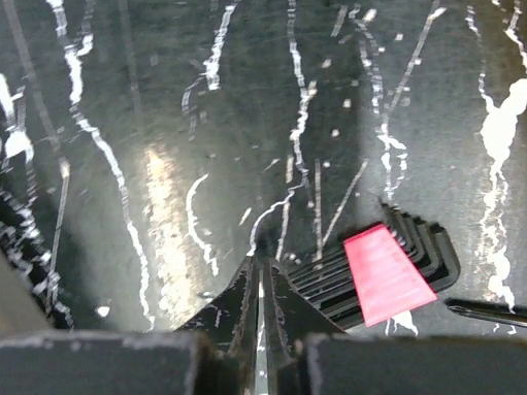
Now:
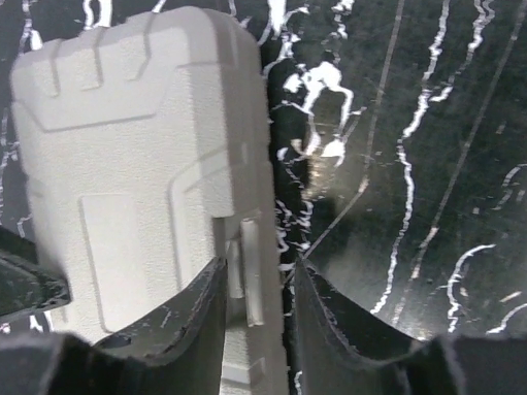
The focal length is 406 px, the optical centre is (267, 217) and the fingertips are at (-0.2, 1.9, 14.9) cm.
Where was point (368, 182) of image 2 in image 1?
[68, 163]
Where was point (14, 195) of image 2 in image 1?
out of view
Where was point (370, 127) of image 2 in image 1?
[38, 106]
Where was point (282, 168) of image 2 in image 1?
out of view
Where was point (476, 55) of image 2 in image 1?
out of view
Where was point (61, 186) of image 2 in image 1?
out of view
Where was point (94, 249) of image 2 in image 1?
out of view
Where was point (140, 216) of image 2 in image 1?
out of view
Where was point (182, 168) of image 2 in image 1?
out of view
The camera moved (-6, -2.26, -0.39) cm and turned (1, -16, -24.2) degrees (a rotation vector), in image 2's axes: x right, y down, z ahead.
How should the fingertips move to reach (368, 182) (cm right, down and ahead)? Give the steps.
Same point in image 1: (68, 163)
Lens distortion: small
With the camera's turn undone = (68, 163) rotated by (-1, 16, 24.2) degrees = (226, 126)
Disparity in x = 226 - 368 = -142 px
Pixels from centre = 226 - 267 = -41 px
Depth = (focal length × move right - pixels from centre × move ahead) / disparity = (406 × (-6) - (-41) × (-0.39)) / (-142) = (-2436 - 15.99) / (-142) = -2451.99 / (-142) = 17.3 cm
Right of the camera = (x - centre x) × depth / focal length = (368 - 267) × 17.3 / 406 = 4.3 cm
Down from the camera = (y - centre y) × depth / focal length = (182 - 217) × 17.3 / 406 = -1.5 cm
Offset = (right, down, depth) - fingertips = (4.3, -1.5, 17.3) - (-0.2, 1.9, 14.9) = (4.5, -3.4, 2.4) cm
If I closed now, would that point be between the fingertips? no
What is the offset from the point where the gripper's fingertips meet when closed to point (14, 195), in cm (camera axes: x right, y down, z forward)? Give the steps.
Same point in image 1: out of view, so can't triangulate
Depth by eye ≈ 27.6 cm
Right of the camera ≈ -17.4 cm
Down from the camera ≈ -1.5 cm
Offset = (right, down, depth) - fingertips = (-17.4, -1.5, 27.6) - (-0.2, 1.9, 14.9) = (-17.2, -3.4, 12.7) cm
If I closed now, would that point be between the fingertips? no
